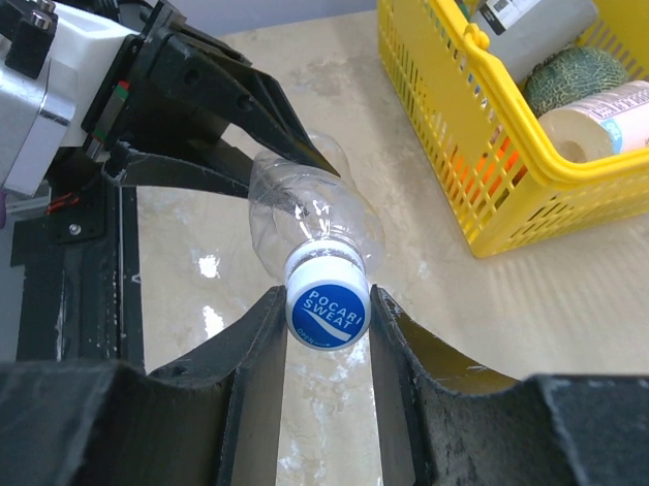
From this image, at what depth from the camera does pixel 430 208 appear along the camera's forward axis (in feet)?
1.774

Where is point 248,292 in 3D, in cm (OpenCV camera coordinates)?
(-9.2, 6.1, 49.7)

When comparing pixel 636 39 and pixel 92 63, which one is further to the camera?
pixel 636 39

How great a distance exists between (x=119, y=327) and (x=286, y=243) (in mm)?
393

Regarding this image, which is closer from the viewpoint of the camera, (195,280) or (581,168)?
(581,168)

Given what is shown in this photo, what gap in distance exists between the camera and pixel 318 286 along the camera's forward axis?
13.1cm

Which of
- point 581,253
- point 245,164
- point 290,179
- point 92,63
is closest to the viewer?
point 92,63

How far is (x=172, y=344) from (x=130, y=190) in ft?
0.751

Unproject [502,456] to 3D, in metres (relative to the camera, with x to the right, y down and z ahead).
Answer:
(0.017, 0.020, 0.037)

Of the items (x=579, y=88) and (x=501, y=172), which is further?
(x=579, y=88)

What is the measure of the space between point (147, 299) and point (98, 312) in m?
0.056

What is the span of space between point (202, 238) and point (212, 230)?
0.017 meters

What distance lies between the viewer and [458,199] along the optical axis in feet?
1.620

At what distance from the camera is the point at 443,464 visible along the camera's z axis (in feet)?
0.184

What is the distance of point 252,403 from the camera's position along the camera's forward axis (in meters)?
0.080

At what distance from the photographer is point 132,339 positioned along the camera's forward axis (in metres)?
0.475

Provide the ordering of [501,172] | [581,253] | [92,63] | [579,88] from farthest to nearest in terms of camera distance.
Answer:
1. [581,253]
2. [579,88]
3. [501,172]
4. [92,63]

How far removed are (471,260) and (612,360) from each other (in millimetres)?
191

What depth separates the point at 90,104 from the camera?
0.183m

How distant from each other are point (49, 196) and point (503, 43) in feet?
2.017

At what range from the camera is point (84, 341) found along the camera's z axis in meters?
0.470

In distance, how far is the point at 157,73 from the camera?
0.175 m

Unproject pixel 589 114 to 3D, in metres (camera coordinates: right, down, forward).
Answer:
(0.261, -0.127, 0.392)
